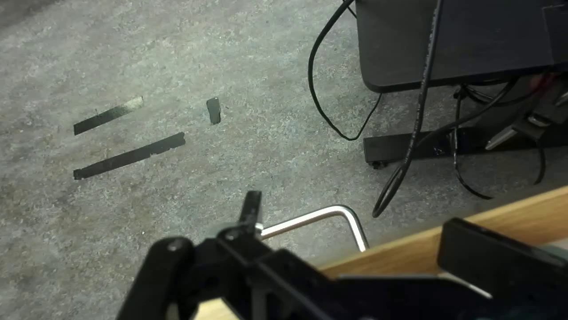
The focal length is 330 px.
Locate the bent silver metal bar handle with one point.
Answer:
[306,222]

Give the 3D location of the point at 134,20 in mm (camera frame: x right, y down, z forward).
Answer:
(-624, -581, 1349)

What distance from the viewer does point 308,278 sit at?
88mm

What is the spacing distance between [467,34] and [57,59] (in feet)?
5.536

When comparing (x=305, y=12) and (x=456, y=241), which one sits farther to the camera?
(x=305, y=12)

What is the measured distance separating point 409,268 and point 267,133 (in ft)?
3.062

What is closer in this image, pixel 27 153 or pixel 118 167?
pixel 118 167

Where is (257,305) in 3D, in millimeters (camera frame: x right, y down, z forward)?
(-8, 44, 99)

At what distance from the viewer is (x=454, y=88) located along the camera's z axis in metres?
0.919

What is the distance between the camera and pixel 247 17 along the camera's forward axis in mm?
1188

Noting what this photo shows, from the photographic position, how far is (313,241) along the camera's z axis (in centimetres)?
94.4

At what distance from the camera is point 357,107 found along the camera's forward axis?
99.2 centimetres

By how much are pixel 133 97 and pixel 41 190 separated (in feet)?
1.762

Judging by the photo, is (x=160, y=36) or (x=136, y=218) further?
(x=160, y=36)

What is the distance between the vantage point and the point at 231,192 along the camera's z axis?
3.479 ft

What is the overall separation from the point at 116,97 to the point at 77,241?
0.566m

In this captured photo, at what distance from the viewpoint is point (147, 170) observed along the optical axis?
118.0 cm

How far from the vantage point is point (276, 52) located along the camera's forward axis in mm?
1121
